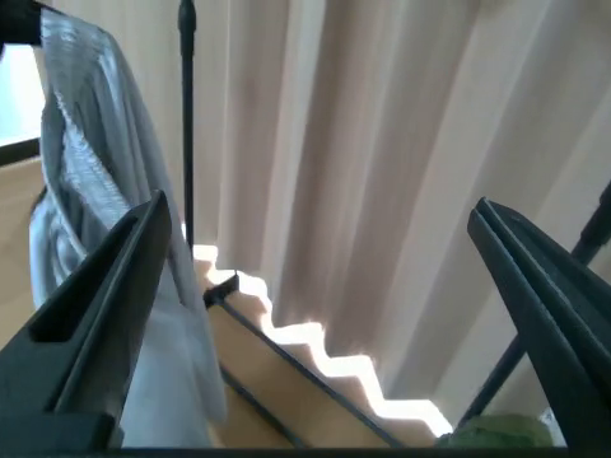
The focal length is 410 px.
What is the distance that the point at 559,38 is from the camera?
21.47 inches

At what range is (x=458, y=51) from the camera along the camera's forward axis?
58.4cm

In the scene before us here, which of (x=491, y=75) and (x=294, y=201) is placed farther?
(x=294, y=201)

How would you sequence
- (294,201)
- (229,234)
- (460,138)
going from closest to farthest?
(460,138)
(294,201)
(229,234)

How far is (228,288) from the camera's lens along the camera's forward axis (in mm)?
1232

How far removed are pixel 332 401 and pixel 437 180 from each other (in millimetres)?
595

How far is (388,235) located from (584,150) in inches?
14.07

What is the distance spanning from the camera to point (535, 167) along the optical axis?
2.057 feet

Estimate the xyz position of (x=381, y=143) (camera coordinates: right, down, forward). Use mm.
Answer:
(139, -157, 763)

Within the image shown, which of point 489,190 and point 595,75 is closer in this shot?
point 595,75

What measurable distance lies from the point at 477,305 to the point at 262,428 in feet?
1.76

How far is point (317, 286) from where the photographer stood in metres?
1.03

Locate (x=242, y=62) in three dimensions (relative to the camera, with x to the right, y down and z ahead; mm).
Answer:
(-134, -355, 879)

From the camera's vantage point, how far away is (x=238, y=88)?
35.89 inches

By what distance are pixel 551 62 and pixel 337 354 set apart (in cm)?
79.8

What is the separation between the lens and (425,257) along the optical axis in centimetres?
81.1

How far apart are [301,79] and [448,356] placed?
0.66 m

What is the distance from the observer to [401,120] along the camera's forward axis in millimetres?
717

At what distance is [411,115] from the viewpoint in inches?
27.44

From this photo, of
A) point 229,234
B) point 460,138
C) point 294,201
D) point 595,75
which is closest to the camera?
point 595,75

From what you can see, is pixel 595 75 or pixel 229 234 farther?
pixel 229 234

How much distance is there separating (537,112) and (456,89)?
0.387ft

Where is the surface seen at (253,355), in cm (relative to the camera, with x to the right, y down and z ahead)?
(-13.3, 32.9, 106.7)
